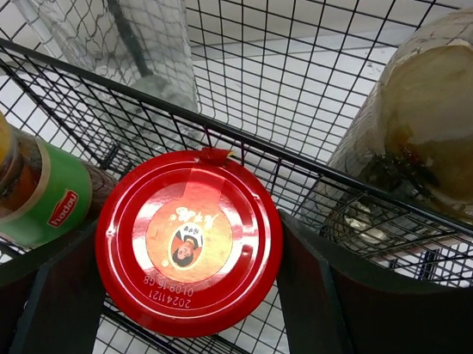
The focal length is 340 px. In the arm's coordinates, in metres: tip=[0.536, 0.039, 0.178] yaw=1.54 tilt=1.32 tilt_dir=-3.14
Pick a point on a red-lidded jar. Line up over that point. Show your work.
Red-lidded jar: pixel (188, 240)
Going straight down, the gripper lands at: (193, 217)
Error right in the picture ~ 0.004 m
Error up in the picture ~ -0.018 m
Picture right, in the arm's axes = (cos(yaw), sin(yaw)) = (cos(1.54), sin(1.54)) = (0.031, 1.000)
Picture up, in the arm's axes = (-sin(yaw), cos(yaw)) = (-1.000, 0.031)
Move = error right * picture right + error up * picture up = 0.004 * (0.031, 1.000) + (-0.018) * (-1.000, 0.031) = (0.018, 0.003) m
Target = tip + move = (0.536, 0.039) + (0.018, 0.003) = (0.554, 0.042) m
Distance to move = sqrt(0.018**2 + 0.003**2) = 0.018 m
Lined up to begin with (within 0.02 m)? 0.018 < 0.02, so yes
